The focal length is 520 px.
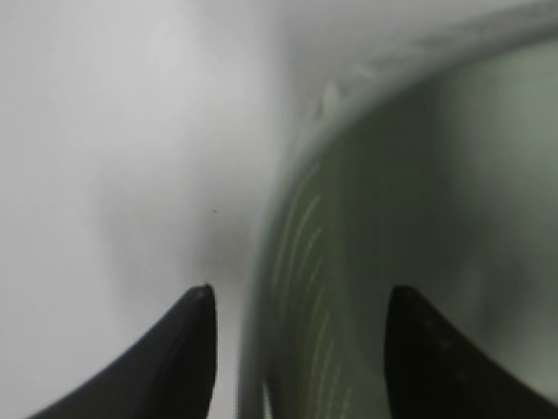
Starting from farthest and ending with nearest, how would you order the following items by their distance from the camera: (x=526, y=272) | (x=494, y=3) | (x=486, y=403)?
(x=526, y=272), (x=494, y=3), (x=486, y=403)

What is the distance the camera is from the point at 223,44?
5.43 inches

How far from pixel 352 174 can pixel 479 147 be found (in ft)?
0.117

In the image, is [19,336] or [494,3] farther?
[19,336]

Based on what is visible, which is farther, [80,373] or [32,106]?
[80,373]

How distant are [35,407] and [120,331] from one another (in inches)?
1.75

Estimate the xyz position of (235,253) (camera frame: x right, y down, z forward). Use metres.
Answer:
(-0.013, 0.013, 0.160)

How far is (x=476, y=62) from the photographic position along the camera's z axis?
0.136 metres

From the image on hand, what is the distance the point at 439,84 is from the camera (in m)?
0.138

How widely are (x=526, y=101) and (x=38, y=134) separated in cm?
13.5

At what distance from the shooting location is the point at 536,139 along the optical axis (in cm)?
14.0

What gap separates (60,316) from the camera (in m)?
0.170

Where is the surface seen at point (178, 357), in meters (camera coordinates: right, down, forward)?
(-0.017, 0.025, 0.089)

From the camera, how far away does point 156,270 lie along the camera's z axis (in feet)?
0.535

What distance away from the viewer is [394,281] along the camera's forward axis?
0.528ft

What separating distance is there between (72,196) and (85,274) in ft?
0.085

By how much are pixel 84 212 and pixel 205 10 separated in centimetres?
6.9

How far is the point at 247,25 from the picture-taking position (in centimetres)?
13.6

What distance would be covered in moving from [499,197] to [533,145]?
0.055 feet

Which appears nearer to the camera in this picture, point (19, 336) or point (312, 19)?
point (312, 19)

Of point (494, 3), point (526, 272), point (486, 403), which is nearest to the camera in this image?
point (486, 403)

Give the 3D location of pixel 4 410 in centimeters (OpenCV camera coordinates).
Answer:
(-9.4, 6.9, 18.4)

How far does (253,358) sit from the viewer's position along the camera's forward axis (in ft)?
0.570
